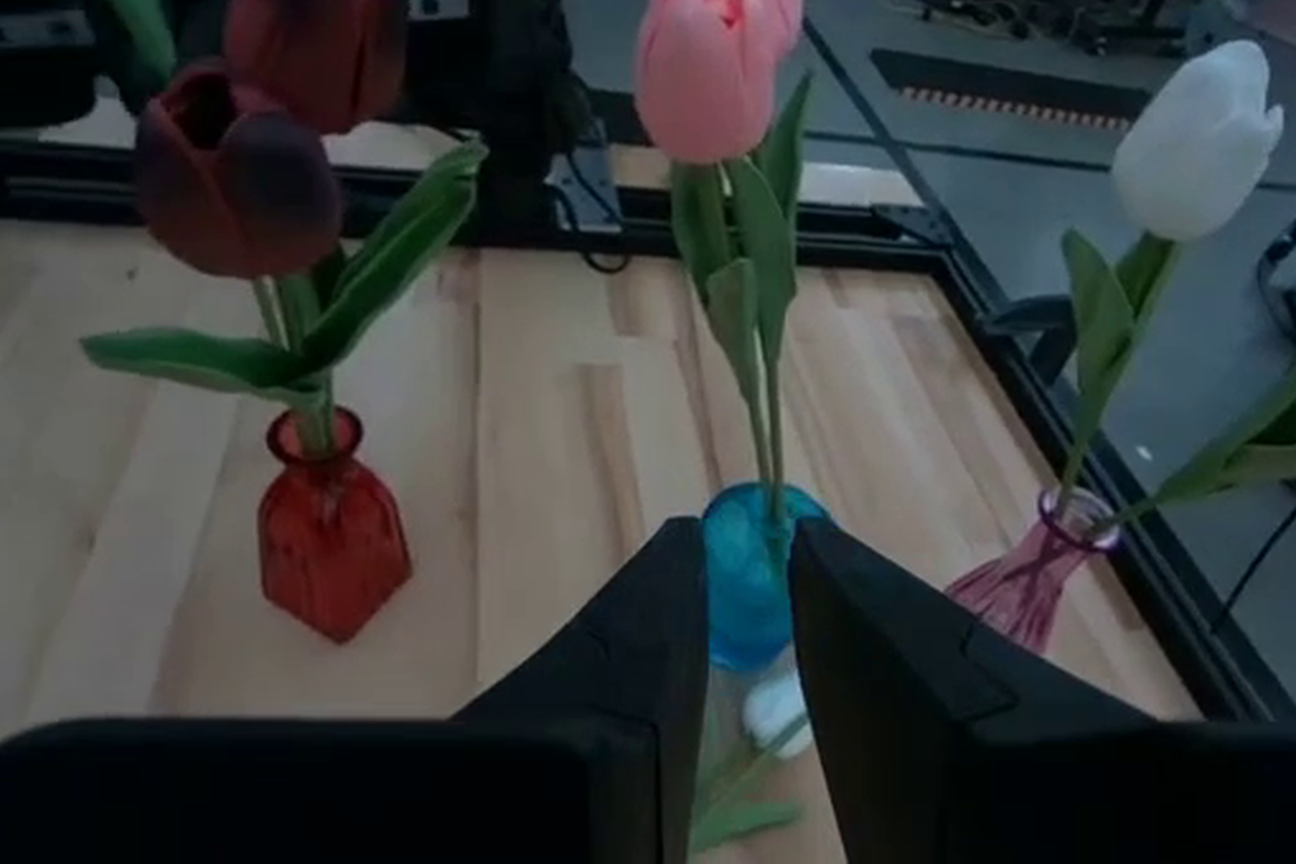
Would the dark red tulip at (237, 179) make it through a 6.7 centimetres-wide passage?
yes
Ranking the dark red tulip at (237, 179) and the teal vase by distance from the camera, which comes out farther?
the teal vase
